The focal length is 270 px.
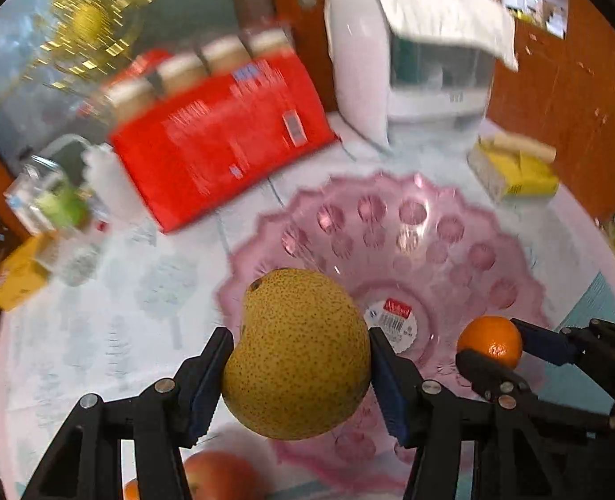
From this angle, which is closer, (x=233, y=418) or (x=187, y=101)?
(x=233, y=418)

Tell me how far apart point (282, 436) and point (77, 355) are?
326 millimetres

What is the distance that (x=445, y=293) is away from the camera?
23.8 centimetres

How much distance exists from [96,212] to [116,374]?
291mm

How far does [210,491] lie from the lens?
0.119 m

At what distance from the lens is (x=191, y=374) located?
7.7 cm

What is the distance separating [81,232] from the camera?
361 mm

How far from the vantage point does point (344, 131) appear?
43.7cm

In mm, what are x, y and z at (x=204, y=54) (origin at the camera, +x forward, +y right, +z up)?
(262, -125, 249)

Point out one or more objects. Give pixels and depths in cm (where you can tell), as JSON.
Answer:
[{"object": "white appliance", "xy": [407, 61], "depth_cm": 26.1}, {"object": "yellow box", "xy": [514, 172], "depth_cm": 28.3}, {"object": "red apple", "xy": [225, 485], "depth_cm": 12.7}, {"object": "pink scalloped glass bowl", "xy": [443, 247]}, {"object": "red box", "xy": [216, 141], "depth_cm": 29.2}, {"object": "small orange", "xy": [133, 494]}]

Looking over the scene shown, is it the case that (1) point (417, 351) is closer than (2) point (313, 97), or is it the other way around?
(1) point (417, 351)

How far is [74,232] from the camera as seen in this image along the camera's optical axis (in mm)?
313

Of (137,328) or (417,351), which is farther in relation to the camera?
(137,328)

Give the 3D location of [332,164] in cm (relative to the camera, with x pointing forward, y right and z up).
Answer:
(38.6, 3.7, 12.5)

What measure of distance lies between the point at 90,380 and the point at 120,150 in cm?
27.1

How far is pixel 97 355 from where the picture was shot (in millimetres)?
235

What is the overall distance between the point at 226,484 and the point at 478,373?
0.570 feet

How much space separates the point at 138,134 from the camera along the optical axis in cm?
24.1
